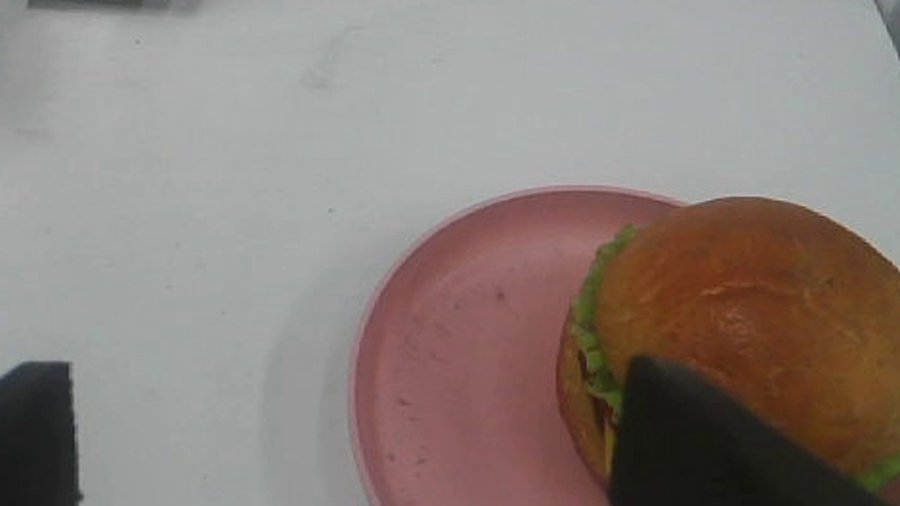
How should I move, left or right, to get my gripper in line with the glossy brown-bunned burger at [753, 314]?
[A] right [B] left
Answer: A
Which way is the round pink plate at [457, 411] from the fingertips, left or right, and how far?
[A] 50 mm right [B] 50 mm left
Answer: A
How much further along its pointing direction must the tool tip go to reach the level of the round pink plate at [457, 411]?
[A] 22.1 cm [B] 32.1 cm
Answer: A
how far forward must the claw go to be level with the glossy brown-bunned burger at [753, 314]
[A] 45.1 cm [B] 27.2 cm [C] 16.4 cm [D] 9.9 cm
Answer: C
